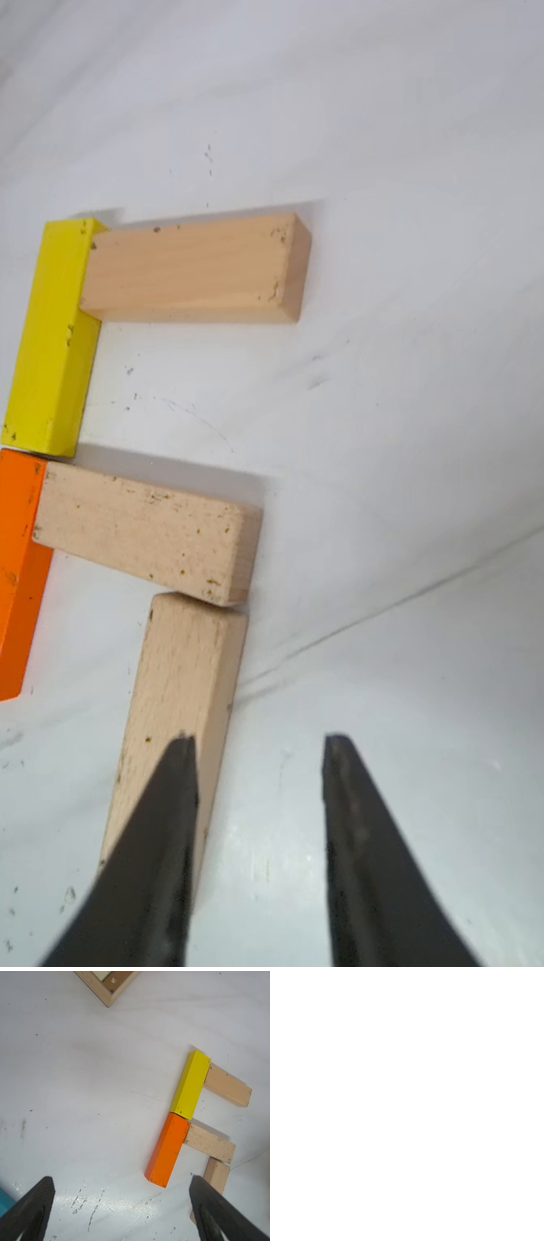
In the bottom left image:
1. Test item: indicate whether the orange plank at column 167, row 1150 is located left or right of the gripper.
For the orange plank at column 167, row 1150, it's right.
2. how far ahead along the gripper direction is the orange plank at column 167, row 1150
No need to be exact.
9cm ahead.
